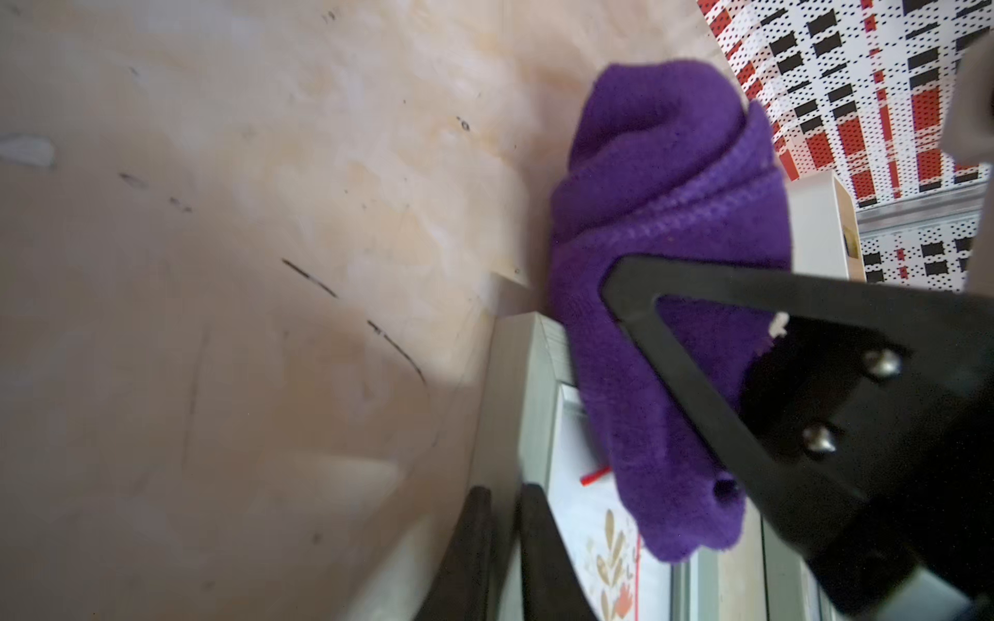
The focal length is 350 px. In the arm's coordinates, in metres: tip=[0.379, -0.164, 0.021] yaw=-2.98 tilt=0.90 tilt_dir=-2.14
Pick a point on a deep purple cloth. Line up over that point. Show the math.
Deep purple cloth: pixel (671, 186)
Where the gripper would land: (498, 503)
Error right in the image ≈ 0.040 m
Error up in the image ≈ 0.086 m
Image right, in the arm's axes = (cos(yaw), sin(yaw)) = (cos(-2.98), sin(-2.98)) = (-0.987, -0.161)
Image up, in the arm's axes = (-sin(yaw), cos(yaw)) = (0.161, -0.987)
Move = error right × image right + error up × image up = 0.040 × (-0.987, -0.161) + 0.086 × (0.161, -0.987) = (-0.026, -0.091) m
New position = tip + move = (0.379, -0.164) + (-0.026, -0.091) = (0.353, -0.255) m
Length of the move = √((-0.026)² + (-0.091)²) = 0.095 m
Already lined up (within 0.02 m)? 0.095 ≥ 0.02, so no
